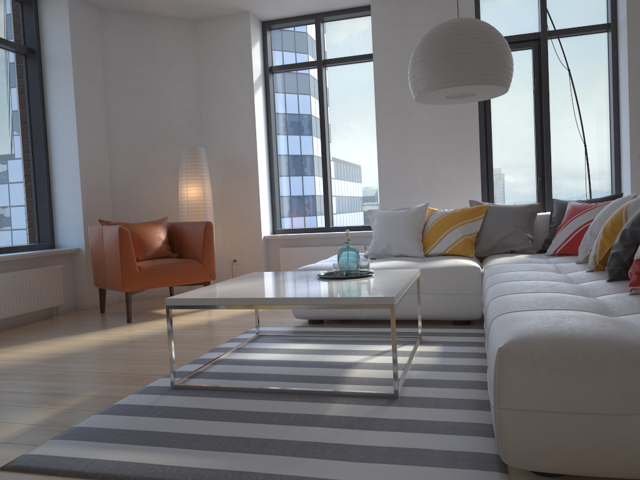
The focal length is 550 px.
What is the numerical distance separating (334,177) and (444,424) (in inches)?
174

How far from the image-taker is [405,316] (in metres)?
3.81

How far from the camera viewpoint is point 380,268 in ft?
12.7

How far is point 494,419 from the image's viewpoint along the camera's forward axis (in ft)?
5.22

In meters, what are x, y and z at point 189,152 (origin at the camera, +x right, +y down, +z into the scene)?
(-1.32, -0.89, 5.61)

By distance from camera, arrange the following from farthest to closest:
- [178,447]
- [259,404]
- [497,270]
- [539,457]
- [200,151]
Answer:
1. [200,151]
2. [497,270]
3. [259,404]
4. [178,447]
5. [539,457]

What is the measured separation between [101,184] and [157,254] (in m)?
1.20

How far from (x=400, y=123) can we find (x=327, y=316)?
96.5 inches

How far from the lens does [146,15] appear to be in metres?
5.83

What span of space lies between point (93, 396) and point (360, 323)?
77.4 inches

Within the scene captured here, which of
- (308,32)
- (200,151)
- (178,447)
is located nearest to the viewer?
(178,447)

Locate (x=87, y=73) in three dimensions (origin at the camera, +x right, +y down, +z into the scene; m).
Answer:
(-2.27, -1.62, 5.40)

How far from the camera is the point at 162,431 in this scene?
6.90 ft

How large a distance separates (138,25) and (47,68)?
1060mm

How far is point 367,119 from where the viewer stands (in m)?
6.10

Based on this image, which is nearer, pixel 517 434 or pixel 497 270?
pixel 517 434

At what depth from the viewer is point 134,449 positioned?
6.41ft

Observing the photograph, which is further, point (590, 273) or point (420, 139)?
point (420, 139)

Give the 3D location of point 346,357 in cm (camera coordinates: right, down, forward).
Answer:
(15, 65, 305)

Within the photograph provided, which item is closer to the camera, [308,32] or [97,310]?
[97,310]

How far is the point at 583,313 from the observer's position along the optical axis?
1.86 m

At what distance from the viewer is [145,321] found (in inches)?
179

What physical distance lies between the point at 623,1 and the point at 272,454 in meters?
5.20
